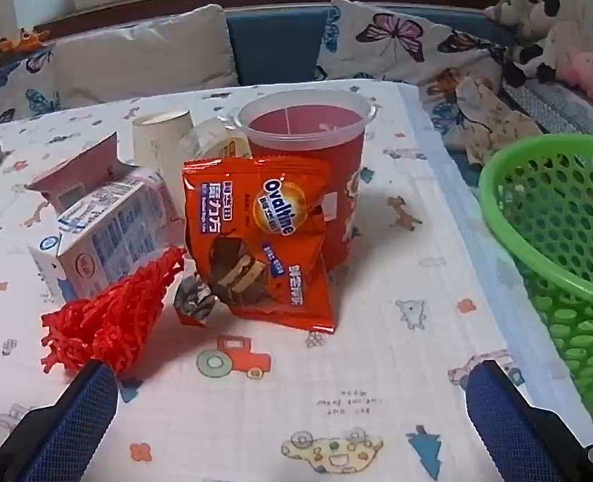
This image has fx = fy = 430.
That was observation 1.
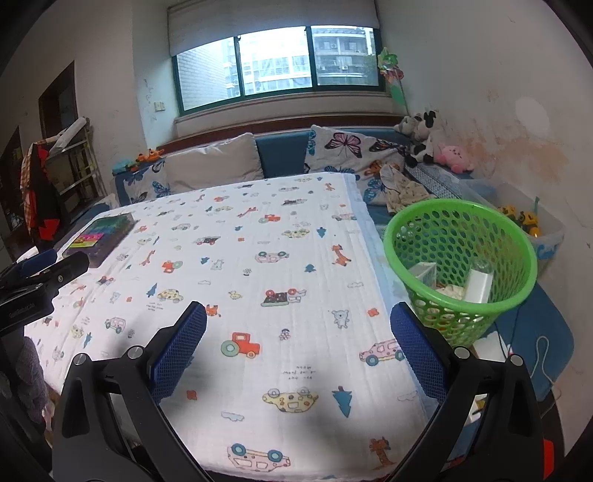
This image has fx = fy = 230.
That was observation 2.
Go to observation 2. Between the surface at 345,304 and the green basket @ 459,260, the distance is 12.9in.
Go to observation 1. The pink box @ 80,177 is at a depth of 11.4in.
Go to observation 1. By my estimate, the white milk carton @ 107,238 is 10.9in from the camera.
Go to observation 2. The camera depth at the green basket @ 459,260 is 15.9in.
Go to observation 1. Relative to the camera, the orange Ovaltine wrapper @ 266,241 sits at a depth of 9.6in.
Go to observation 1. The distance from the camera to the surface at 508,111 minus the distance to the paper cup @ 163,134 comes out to 30.9in.
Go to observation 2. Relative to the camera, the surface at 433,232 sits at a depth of 16.0in.
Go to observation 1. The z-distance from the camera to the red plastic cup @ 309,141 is 9.4in.
